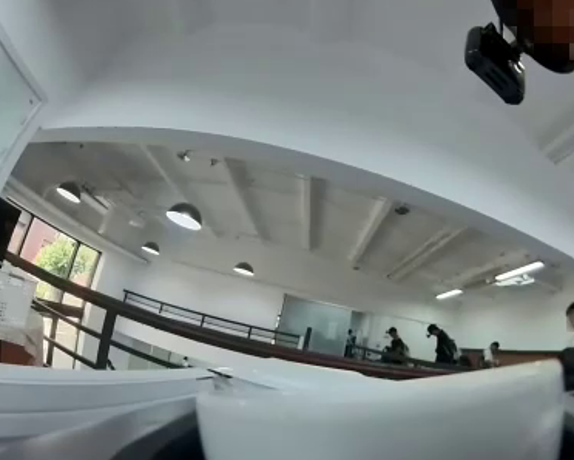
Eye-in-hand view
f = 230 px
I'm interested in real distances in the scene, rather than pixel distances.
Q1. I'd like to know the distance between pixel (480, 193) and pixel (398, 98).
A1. ~110 cm

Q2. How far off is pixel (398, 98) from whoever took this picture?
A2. ~181 cm

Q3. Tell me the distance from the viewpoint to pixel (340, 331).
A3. ~551 cm

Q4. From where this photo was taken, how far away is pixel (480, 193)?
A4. ~140 cm

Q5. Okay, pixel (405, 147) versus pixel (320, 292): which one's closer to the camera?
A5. Pixel (405, 147)

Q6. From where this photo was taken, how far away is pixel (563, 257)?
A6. ~115 cm

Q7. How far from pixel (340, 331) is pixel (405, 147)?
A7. ~512 cm

